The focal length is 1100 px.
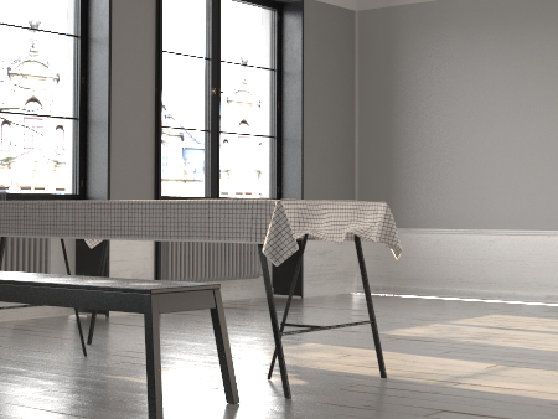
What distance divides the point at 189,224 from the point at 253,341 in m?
1.82

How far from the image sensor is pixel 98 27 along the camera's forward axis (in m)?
7.71

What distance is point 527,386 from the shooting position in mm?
4717

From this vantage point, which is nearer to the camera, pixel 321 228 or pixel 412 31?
pixel 321 228

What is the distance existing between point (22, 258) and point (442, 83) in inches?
164

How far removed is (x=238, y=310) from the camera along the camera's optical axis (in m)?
8.26

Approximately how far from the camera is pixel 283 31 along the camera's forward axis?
9.60 m

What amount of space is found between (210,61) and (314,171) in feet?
4.83

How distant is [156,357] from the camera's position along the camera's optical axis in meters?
3.92

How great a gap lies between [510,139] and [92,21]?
370cm

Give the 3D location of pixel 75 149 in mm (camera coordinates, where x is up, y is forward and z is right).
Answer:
(428, 7760, -1452)

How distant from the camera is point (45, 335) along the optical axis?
650 centimetres

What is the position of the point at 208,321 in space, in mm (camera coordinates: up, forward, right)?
(-748, 7349, -469)

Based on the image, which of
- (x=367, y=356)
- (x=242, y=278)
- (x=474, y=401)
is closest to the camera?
(x=474, y=401)

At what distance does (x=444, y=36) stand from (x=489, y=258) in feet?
6.52

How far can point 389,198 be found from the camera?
10004 millimetres

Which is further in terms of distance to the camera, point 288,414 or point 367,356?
point 367,356

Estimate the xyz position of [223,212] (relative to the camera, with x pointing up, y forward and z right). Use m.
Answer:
(-0.01, 4.49, -0.23)

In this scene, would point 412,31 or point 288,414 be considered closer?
point 288,414

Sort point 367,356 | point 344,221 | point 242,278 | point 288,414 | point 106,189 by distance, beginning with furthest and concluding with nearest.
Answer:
point 242,278 > point 106,189 > point 367,356 > point 344,221 > point 288,414

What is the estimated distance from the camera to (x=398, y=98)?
995 centimetres

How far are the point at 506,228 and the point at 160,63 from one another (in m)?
3.30

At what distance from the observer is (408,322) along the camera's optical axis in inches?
291
